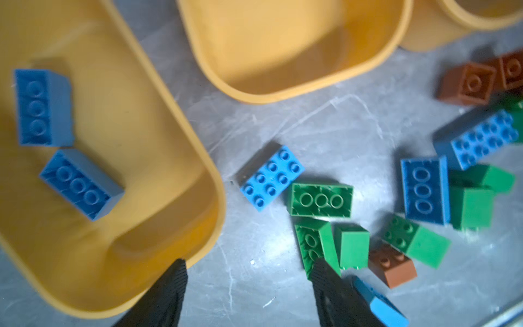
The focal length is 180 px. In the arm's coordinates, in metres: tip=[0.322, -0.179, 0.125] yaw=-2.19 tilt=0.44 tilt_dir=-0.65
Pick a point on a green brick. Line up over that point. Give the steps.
Green brick: pixel (418, 242)
Where the gripper would land: (248, 210)
Error right in the picture ≈ 0.173 m
Error up in the picture ≈ -0.025 m
Picture right, in the arm's axes = (cos(yaw), sin(yaw)) = (cos(-2.19), sin(-2.19)) = (-0.580, -0.814)
Picture up, in the arm's axes = (-sin(yaw), cos(yaw)) = (0.814, -0.580)
Move = error right · picture right + error up · picture up = 0.173 · (-0.580, -0.814) + (-0.025) · (0.814, -0.580) = (-0.121, -0.126) m
Goal = tip + move = (0.322, -0.179) + (-0.121, -0.126) = (0.201, -0.305) m
Length of the move = √((-0.121)² + (-0.126)²) = 0.175 m
Lined up before moving (within 0.02 m)? 0.175 ≥ 0.02, so no
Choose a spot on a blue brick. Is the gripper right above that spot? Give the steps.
Blue brick: pixel (73, 176)
Where the gripper would land: (248, 210)
Error right in the picture ≈ -0.167 m
Error up in the picture ≈ 0.040 m
Picture right, in the arm's axes = (cos(yaw), sin(yaw)) = (cos(-2.19), sin(-2.19)) = (-0.580, -0.814)
Picture up, in the arm's axes = (-sin(yaw), cos(yaw)) = (0.814, -0.580)
Move = error right · picture right + error up · picture up = -0.167 · (-0.580, -0.814) + 0.040 · (0.814, -0.580) = (0.129, 0.113) m
Goal = tip + move = (0.322, -0.179) + (0.129, 0.113) = (0.451, -0.066) m
Length of the move = √(0.129² + 0.113²) = 0.171 m
Lined up (within 0.02 m)? 0.171 ≥ 0.02, so no
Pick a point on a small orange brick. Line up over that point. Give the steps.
Small orange brick: pixel (391, 266)
Where the gripper would land: (248, 210)
Error right in the picture ≈ 0.148 m
Error up in the picture ≈ -0.051 m
Picture right, in the arm's axes = (cos(yaw), sin(yaw)) = (cos(-2.19), sin(-2.19)) = (-0.580, -0.814)
Picture up, in the arm's axes = (-sin(yaw), cos(yaw)) = (0.814, -0.580)
Move = error right · picture right + error up · picture up = 0.148 · (-0.580, -0.814) + (-0.051) · (0.814, -0.580) = (-0.127, -0.091) m
Goal = tip + move = (0.322, -0.179) + (-0.127, -0.091) = (0.195, -0.270) m
Length of the move = √((-0.127)² + (-0.091)²) = 0.156 m
Lined up before moving (within 0.02 m)? 0.156 ≥ 0.02, so no
